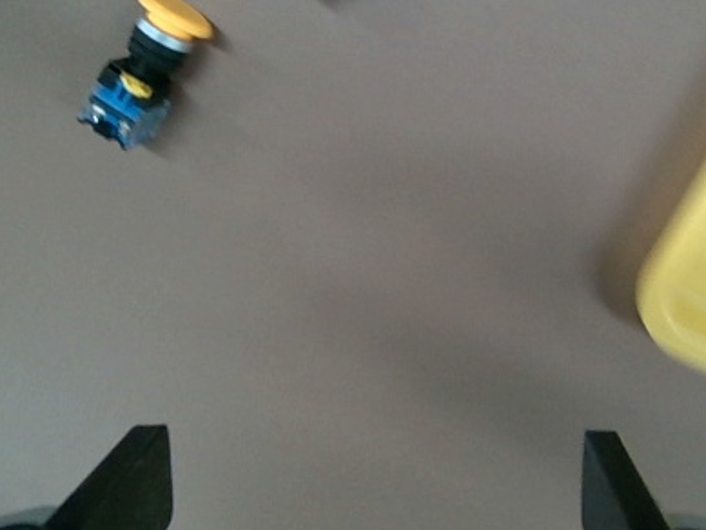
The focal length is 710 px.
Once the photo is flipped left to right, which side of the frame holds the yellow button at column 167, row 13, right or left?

right

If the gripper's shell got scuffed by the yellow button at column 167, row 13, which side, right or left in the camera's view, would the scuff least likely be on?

right

